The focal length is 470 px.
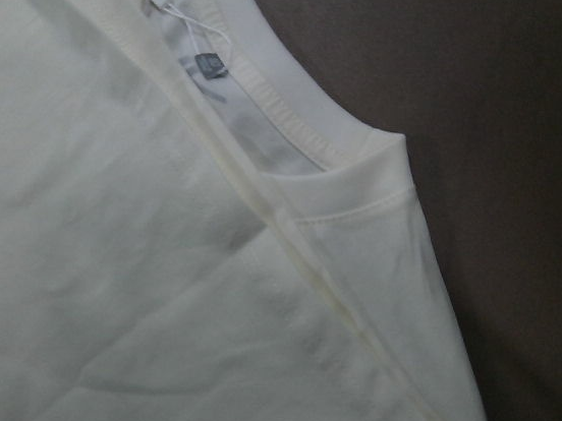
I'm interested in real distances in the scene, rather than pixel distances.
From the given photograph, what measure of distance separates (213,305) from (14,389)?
0.10 metres

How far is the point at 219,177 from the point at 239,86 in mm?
44

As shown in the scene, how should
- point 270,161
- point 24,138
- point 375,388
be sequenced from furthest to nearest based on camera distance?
1. point 24,138
2. point 270,161
3. point 375,388

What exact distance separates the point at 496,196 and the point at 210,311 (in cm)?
13.3

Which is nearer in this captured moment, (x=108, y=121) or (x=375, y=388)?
(x=375, y=388)

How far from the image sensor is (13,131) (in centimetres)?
23.9

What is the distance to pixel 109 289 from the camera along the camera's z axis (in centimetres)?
21.9

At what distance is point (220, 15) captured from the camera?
0.23 m

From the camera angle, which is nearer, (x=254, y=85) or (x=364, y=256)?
(x=364, y=256)

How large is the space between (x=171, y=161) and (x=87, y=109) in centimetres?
5.2

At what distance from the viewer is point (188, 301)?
21.2 centimetres

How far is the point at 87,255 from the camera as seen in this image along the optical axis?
0.730ft

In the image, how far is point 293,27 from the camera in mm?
224

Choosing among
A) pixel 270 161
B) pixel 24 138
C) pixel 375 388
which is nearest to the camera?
pixel 375 388

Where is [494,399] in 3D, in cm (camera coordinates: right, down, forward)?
(8.5, 7.5, 18.5)

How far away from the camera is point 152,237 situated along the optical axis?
218mm

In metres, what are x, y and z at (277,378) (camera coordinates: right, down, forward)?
(-0.001, 0.072, 0.201)

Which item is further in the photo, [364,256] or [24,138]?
[24,138]

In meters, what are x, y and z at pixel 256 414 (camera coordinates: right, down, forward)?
(-0.011, 0.086, 0.201)

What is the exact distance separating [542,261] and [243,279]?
12.5 cm

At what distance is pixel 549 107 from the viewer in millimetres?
197

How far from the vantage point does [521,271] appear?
190 mm

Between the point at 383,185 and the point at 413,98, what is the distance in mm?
43
